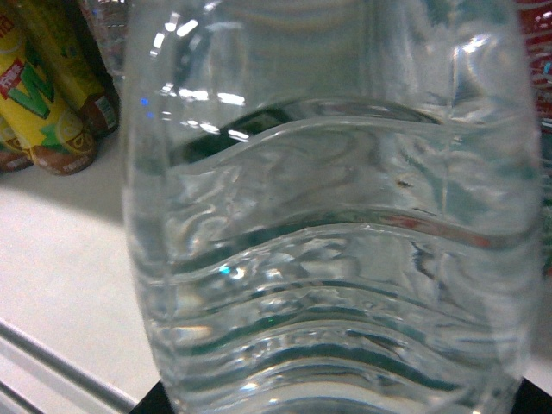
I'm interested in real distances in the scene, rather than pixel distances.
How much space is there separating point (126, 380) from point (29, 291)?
12.8 centimetres

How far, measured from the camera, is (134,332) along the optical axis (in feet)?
0.76

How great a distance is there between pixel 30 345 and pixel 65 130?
21.4 centimetres

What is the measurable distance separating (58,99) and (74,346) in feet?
0.80

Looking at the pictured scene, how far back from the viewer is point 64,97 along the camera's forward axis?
35.9 centimetres

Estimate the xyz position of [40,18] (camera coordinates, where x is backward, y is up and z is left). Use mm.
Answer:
(-325, 187, 231)

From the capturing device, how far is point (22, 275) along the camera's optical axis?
28.3cm

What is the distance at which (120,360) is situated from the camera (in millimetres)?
219

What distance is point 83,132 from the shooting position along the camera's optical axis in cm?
36.7

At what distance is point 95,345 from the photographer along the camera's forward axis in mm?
229

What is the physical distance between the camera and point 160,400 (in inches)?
3.19

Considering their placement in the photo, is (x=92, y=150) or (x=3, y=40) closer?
(x=3, y=40)

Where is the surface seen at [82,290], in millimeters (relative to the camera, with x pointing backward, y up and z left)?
(-264, -58, 155)

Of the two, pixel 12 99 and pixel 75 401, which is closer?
pixel 75 401

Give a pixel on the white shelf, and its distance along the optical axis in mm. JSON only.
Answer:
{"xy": [69, 258], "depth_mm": 290}

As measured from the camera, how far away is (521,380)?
0.08m

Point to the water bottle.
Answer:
[332, 223]

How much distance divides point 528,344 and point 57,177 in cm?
44.2

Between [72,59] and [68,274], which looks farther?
[72,59]
